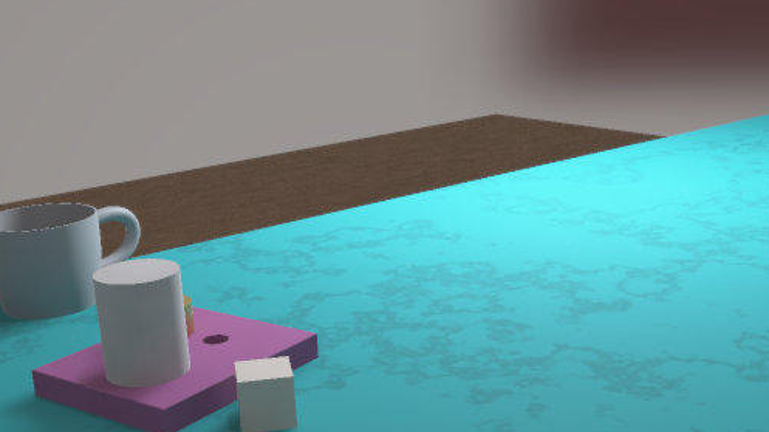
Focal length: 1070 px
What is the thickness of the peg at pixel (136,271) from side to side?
around 0.04 m

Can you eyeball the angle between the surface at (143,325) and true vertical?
around 0 degrees

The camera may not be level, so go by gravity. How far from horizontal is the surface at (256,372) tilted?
around 1 degree

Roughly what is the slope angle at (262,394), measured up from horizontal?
around 90 degrees

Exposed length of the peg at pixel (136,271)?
around 0.05 m

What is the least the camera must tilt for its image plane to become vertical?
around 14 degrees

